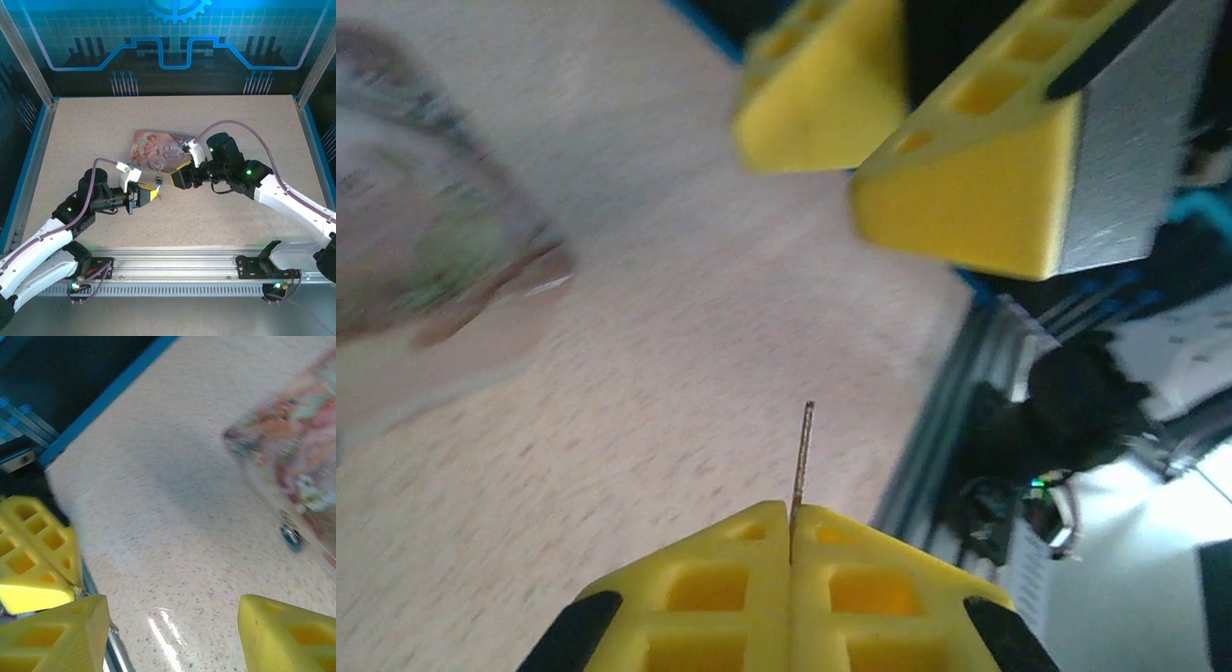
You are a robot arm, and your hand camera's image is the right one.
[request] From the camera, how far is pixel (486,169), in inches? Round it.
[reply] Somewhere near 10in.
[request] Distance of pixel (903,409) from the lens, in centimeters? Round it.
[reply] Somewhere near 48cm.
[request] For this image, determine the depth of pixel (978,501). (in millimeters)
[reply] That's 438mm.
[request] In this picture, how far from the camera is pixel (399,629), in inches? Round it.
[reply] Roughly 8in from the viewpoint.
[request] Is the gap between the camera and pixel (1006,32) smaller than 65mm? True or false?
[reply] false
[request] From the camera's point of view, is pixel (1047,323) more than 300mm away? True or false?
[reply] true
